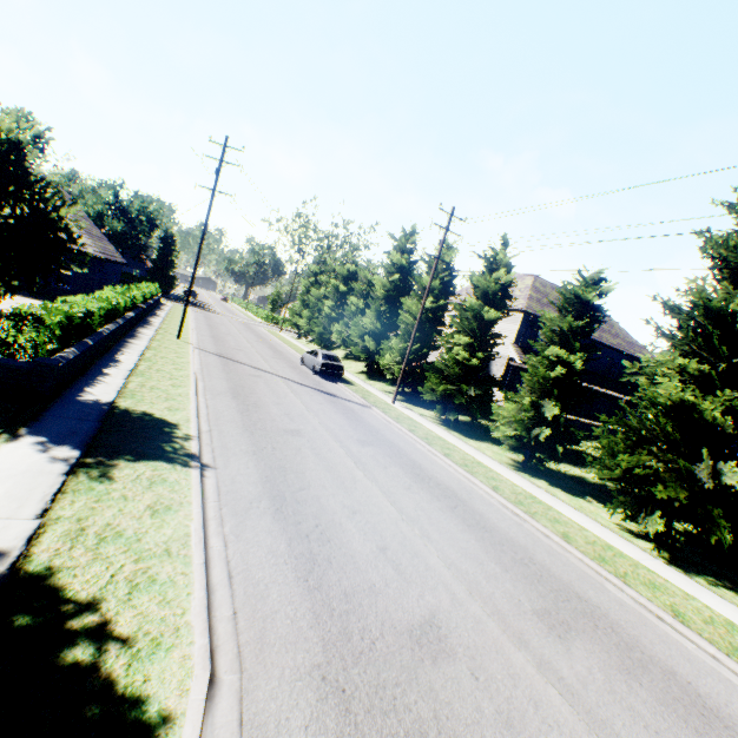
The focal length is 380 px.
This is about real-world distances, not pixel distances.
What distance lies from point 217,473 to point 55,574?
12.6ft

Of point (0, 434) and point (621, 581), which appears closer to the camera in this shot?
point (0, 434)

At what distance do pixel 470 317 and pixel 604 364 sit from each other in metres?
19.0

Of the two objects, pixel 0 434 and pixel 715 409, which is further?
pixel 715 409

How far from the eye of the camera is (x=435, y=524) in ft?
29.2

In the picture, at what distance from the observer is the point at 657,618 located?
774 centimetres

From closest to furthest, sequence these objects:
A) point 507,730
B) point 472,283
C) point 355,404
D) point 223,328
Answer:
point 507,730 → point 355,404 → point 472,283 → point 223,328

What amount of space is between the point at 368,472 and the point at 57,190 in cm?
1099

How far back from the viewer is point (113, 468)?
23.0 feet

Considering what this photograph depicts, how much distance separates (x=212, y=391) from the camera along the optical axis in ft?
47.0

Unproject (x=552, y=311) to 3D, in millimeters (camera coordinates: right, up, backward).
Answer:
(14456, 4486, -29839)

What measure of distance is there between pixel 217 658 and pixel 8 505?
12.6ft

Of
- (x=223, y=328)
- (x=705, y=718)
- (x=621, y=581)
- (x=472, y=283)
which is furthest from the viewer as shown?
(x=223, y=328)

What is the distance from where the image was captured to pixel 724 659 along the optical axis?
22.5ft

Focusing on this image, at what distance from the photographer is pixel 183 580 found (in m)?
4.91

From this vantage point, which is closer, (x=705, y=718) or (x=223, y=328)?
(x=705, y=718)

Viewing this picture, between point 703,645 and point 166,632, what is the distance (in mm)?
9328

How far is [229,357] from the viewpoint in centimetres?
2236

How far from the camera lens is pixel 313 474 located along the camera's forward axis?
31.5 ft

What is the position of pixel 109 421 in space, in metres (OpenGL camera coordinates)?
(-6.16, -1.25, -8.90)

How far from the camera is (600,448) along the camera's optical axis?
40.8 feet

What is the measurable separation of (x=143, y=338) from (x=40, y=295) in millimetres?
10859

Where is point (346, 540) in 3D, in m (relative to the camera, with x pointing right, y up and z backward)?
(-0.43, -3.25, -7.13)
